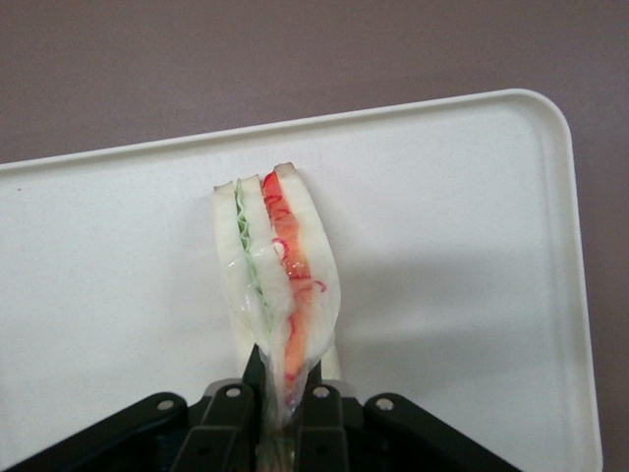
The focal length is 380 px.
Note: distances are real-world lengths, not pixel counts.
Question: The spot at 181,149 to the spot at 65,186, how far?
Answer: 2.8 inches.

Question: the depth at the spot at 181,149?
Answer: 8.8 inches.

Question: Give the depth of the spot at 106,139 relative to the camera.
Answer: 8.8 inches.

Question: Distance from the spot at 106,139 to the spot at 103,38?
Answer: 2.3 inches.

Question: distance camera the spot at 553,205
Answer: 9.2 inches.

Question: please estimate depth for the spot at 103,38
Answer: 8.6 inches.

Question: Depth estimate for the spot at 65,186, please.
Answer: 8.8 inches.

